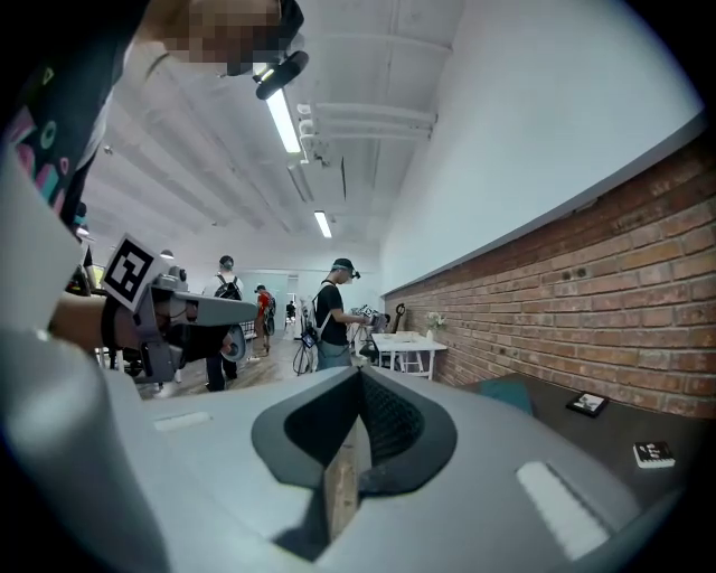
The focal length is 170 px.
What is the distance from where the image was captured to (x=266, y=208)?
3.433 meters

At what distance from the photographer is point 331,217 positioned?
3.524 metres

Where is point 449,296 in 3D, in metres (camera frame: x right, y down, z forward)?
(0.756, 0.098, 1.351)

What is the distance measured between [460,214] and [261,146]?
269.6 cm

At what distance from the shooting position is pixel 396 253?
2.815 m

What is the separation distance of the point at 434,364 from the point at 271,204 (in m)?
4.108

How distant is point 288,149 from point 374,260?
3.374m

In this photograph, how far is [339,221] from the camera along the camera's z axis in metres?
3.826

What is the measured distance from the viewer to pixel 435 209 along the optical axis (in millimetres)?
1345

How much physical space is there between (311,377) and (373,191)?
3.183 metres

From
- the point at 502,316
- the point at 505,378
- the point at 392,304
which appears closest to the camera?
the point at 505,378

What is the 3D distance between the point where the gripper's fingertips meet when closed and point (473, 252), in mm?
1059

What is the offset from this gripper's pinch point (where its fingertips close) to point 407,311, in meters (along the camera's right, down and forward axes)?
(0.726, 0.363, 2.416)

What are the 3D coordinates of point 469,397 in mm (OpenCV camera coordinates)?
(50, 52, 61)

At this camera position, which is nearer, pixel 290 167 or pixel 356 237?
pixel 290 167

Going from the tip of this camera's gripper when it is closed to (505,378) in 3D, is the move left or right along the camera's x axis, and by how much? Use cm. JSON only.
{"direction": "right", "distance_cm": 66.9}

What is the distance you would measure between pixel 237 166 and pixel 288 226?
6.854ft

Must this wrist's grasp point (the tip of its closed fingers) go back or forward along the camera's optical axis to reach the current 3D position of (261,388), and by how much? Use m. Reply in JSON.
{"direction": "back", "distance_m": 0.038}

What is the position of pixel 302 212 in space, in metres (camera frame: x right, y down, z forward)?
(-1.319, -1.641, 3.533)

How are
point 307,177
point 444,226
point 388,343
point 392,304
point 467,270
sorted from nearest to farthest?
1. point 467,270
2. point 444,226
3. point 388,343
4. point 307,177
5. point 392,304

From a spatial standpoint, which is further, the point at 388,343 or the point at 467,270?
the point at 388,343

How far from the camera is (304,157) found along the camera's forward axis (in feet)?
5.890

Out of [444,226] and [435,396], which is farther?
[444,226]

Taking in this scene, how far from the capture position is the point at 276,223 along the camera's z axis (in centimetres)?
412.7

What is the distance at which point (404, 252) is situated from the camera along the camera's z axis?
7.614 ft

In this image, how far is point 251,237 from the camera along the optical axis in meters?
4.318

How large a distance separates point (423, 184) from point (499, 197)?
117.4 cm
